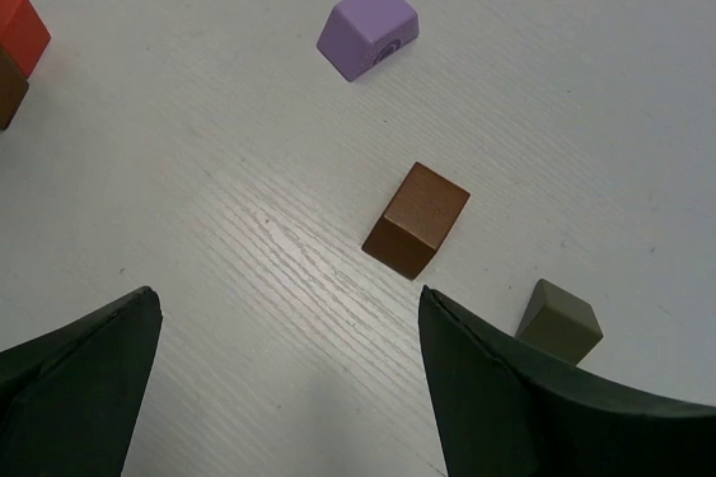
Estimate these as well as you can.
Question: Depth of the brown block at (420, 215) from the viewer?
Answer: 22.4 centimetres

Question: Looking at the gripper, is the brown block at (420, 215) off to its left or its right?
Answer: Right

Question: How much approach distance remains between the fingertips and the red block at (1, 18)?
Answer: 14.8 centimetres

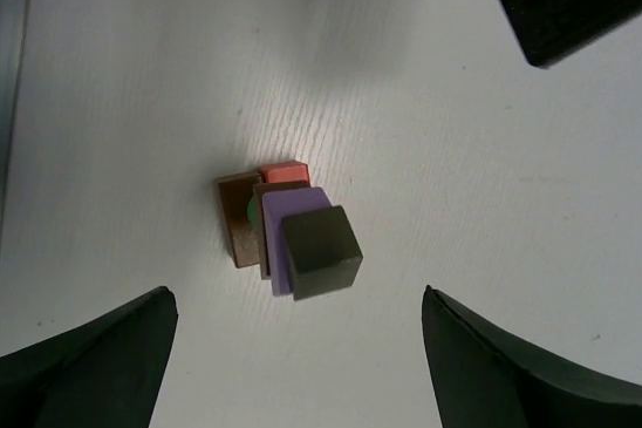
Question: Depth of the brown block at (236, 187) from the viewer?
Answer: 30.0 centimetres

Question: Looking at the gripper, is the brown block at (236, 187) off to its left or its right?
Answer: Left

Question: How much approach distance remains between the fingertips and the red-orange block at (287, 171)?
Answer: 15.0 centimetres

